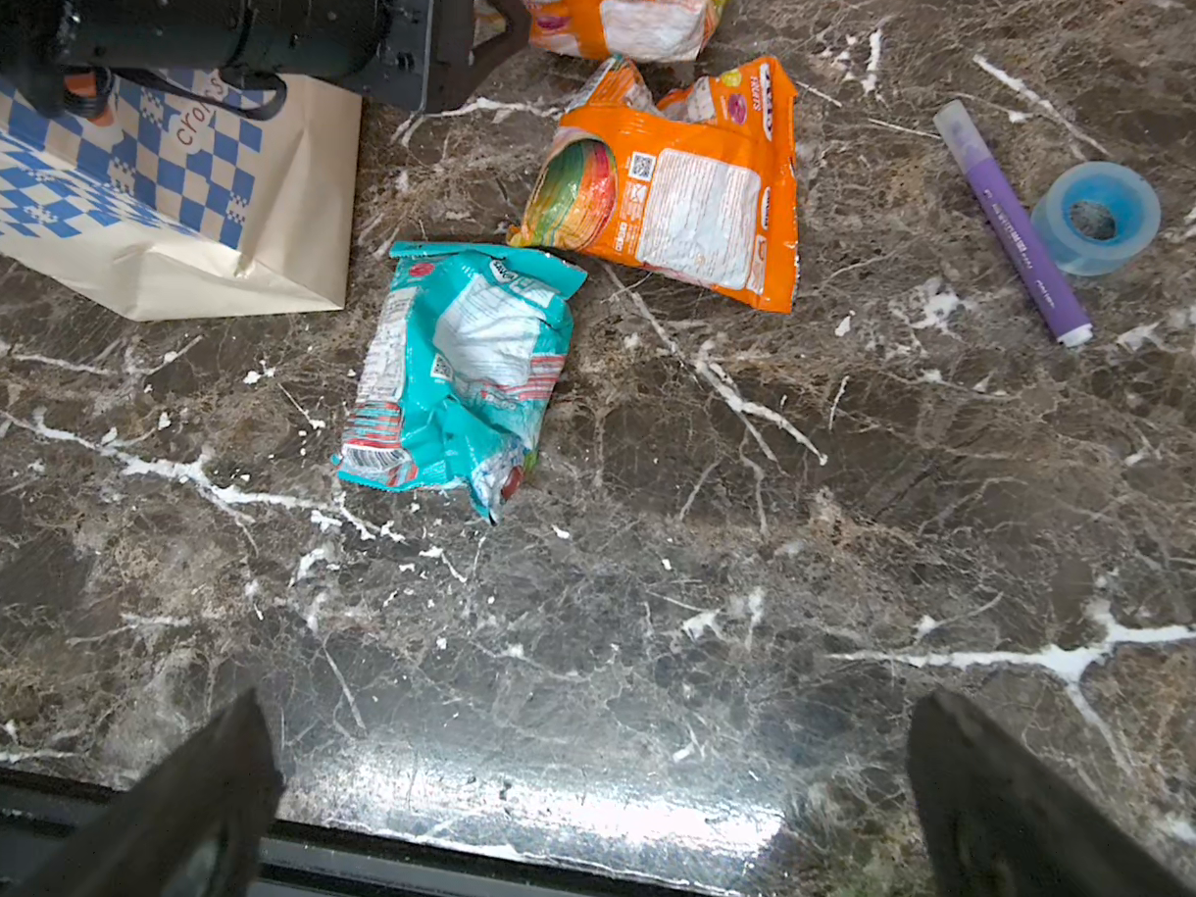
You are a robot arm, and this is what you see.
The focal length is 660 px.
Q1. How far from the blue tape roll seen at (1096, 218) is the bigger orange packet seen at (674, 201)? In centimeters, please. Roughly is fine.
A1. About 21cm.

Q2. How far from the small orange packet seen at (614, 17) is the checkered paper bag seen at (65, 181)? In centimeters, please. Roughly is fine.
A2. About 27cm.

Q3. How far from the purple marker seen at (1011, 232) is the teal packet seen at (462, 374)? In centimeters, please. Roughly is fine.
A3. About 29cm.

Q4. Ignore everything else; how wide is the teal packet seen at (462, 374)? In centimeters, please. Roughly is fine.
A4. About 11cm.

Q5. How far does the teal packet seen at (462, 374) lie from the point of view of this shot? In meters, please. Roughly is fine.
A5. About 0.33m.

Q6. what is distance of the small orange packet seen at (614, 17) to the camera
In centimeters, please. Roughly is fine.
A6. About 36cm.

